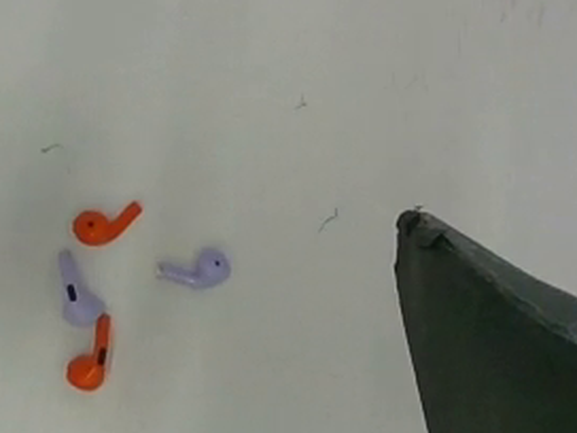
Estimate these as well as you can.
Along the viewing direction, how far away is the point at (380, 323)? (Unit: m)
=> ~0.409 m.
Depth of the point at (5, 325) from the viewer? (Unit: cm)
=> ~34.7 cm.
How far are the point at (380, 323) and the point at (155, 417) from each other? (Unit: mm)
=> ~116 mm.
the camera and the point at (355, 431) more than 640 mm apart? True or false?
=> False.
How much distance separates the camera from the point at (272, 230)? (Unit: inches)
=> ~15.6 in.
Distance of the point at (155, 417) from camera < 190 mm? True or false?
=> False.
